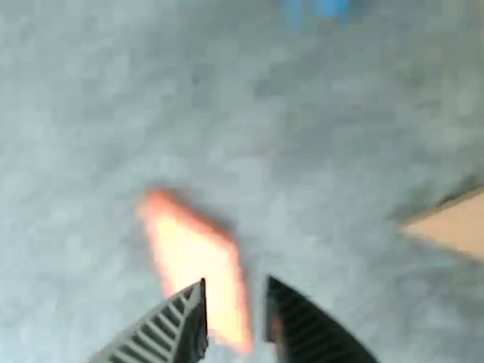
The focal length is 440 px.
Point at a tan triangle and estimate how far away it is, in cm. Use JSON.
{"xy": [470, 225], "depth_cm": 15.2}
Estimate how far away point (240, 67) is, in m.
0.134
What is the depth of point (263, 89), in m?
0.137
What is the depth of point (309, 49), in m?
0.133
